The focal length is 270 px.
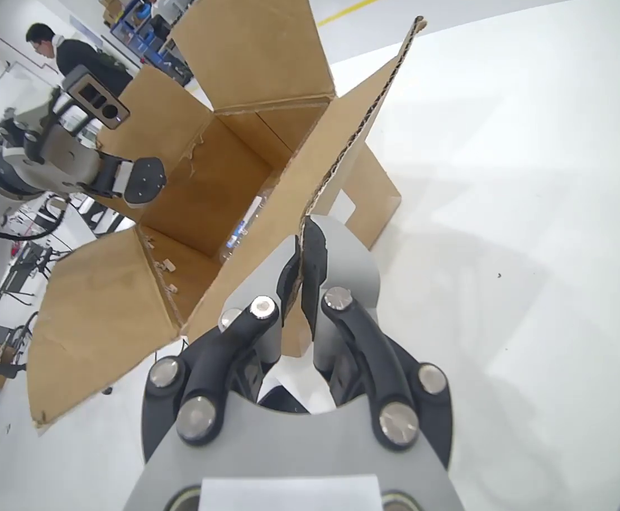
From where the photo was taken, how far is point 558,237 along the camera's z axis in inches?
8.80

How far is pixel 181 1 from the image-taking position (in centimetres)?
383.2

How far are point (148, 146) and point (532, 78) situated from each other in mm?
514

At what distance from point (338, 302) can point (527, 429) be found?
0.219 metres

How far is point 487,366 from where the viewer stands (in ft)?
0.726

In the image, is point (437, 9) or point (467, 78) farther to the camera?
point (437, 9)

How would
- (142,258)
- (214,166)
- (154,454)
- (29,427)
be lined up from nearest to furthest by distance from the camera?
(154,454)
(142,258)
(214,166)
(29,427)

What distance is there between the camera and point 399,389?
64 millimetres

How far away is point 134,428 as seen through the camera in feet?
4.717

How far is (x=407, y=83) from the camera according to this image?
0.399m

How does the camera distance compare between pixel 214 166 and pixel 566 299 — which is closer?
pixel 566 299

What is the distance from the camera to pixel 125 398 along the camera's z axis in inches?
63.08

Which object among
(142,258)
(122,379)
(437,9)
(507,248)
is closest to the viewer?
(507,248)

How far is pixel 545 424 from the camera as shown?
0.187 metres

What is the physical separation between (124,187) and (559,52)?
519mm

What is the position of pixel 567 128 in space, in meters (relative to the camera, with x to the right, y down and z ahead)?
(0.257, -0.126, 0.246)

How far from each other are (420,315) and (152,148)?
42.7cm

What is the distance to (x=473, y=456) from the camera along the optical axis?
8.03 inches

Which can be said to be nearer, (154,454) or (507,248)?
(154,454)

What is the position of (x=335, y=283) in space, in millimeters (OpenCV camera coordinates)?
(8, 10, 91)

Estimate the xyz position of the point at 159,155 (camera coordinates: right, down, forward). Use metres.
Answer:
(-0.233, -0.152, 0.392)

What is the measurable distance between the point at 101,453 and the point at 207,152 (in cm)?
204.3

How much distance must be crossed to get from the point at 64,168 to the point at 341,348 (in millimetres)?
318
